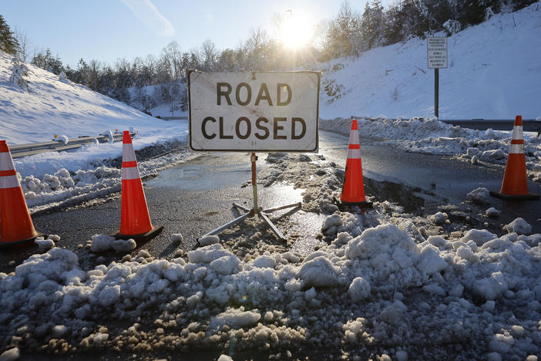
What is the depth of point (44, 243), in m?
3.168
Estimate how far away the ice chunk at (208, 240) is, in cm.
309.8
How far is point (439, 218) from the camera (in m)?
3.615
